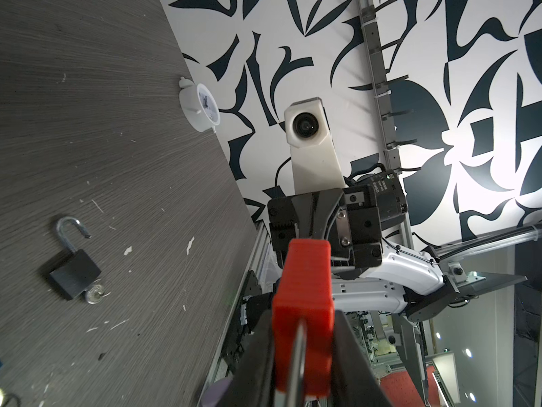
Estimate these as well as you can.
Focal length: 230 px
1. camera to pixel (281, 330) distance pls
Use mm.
Approximately 76 mm.
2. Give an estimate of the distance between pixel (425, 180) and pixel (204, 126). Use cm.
Approximately 63.0 cm.
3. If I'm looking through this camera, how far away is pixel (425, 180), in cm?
Approximately 63.3 cm.
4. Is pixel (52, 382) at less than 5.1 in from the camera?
No.
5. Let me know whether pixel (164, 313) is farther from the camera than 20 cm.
Yes.
